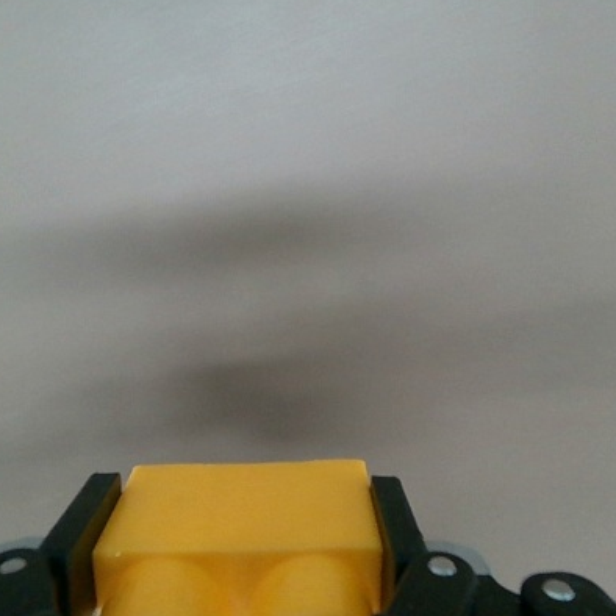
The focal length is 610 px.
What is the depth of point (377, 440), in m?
0.29
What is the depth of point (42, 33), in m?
0.24
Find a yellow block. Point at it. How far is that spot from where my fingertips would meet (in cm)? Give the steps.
Where the fingertips would meet: at (245, 503), depth ≈ 16.4 cm
Yellow block: at (263, 552), depth ≈ 12.1 cm
Ahead = object depth - fingertip depth = 12.1 - 16.4 = -4.3 cm
Right of the fingertips ≈ 0.6 cm
Down from the fingertips ≈ -0.7 cm
Straight-line distance = √(ahead² + right² + down²) = √((-4.3)² + 0.6² + (-0.7)²) = 4.4 cm
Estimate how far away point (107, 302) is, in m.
0.27
